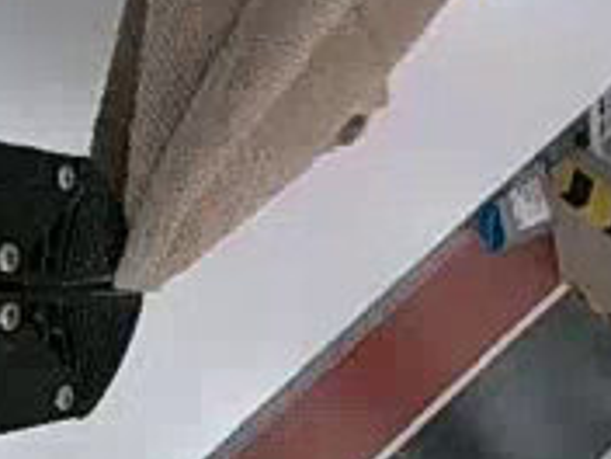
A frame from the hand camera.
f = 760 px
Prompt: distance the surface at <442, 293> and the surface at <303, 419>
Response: 0.63 m

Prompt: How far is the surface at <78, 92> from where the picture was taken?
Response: 0.38 m

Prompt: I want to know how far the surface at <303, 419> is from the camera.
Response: 2.47 m

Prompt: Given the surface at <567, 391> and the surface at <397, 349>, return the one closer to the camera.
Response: the surface at <397, 349>

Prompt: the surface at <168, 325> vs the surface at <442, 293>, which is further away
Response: the surface at <442, 293>

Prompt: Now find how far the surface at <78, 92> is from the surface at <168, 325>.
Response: 0.19 m

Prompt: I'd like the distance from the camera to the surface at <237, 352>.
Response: 0.58 m

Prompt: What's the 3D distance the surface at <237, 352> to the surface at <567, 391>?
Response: 4.05 m

